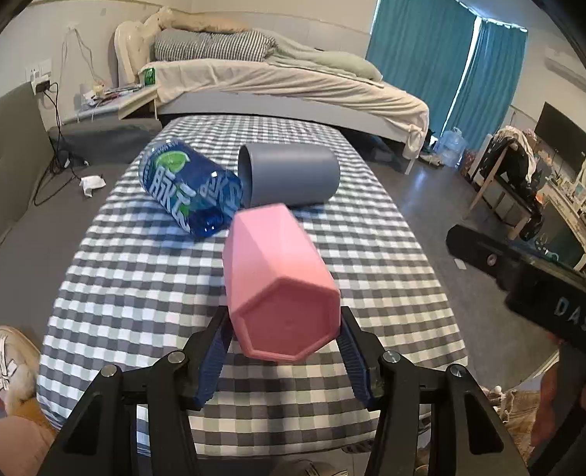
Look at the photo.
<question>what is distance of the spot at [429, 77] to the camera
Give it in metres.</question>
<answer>2.29 m</answer>
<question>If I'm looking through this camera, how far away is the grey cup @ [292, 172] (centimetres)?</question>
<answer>23 cm</answer>
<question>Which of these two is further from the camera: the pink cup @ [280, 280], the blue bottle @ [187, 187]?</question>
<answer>the blue bottle</answer>
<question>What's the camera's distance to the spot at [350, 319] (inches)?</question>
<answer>4 in</answer>
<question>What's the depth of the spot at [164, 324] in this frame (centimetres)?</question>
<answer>15 cm</answer>
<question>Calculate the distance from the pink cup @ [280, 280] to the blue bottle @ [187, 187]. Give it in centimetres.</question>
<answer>13 cm</answer>
